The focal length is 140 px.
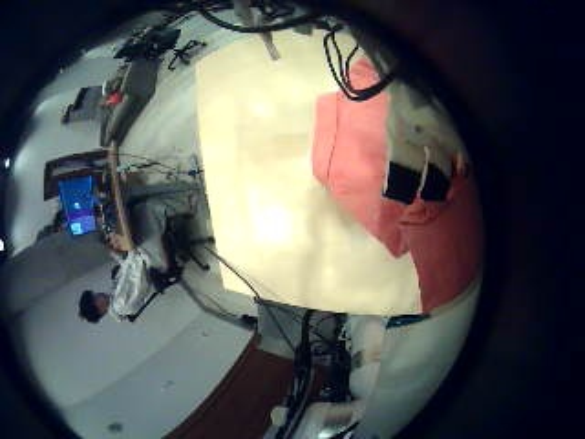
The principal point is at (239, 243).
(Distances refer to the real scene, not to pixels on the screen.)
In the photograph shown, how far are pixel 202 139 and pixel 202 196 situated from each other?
3.466ft

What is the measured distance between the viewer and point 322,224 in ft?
0.730

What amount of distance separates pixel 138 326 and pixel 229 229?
192.0 cm

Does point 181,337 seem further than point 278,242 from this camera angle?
Yes

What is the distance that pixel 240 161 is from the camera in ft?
0.865

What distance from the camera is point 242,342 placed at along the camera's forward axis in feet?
4.407

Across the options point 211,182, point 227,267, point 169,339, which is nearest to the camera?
point 211,182

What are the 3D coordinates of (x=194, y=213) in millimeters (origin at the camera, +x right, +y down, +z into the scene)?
(-480, -329, 1415)

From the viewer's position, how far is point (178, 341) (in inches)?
55.35

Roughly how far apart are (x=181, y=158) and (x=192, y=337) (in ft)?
7.086

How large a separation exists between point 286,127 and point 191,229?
1.489 m

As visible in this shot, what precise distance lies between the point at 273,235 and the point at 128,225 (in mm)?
872

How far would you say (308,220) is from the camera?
0.770ft

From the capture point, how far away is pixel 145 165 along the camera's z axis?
1070mm

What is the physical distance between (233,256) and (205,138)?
31.8 centimetres

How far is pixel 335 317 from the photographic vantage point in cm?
41.3

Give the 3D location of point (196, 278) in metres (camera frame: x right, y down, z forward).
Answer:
(-0.600, 0.499, 1.840)

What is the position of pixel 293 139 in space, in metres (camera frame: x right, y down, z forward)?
(0.097, -0.185, 0.197)

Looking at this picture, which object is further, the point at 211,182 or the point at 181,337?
the point at 181,337

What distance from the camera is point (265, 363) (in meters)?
1.141

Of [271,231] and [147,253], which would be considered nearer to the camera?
[271,231]

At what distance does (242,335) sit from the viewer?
4.711 ft

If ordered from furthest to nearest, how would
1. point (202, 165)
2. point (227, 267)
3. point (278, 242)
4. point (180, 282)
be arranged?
point (180, 282) > point (202, 165) > point (227, 267) > point (278, 242)
